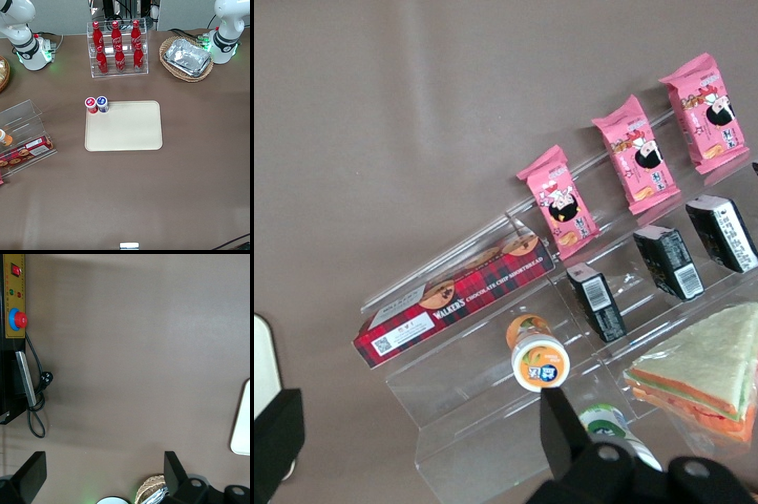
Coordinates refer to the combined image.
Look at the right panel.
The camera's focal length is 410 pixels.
gripper lateral delta to the tartan cookie box @ (452,299): right 0.9 centimeters
the tartan cookie box @ (452,299) distance from viewpoint: 44.9 centimeters
the sandwich @ (709,363) left/right of gripper: right
the orange-lidded jar @ (539,363) sideways correction: right 9.5 centimeters
end effector to the sandwich @ (709,363) axial: 18.4 centimeters
the orange-lidded jar @ (539,363) distance along gripper axis: 23.2 centimeters
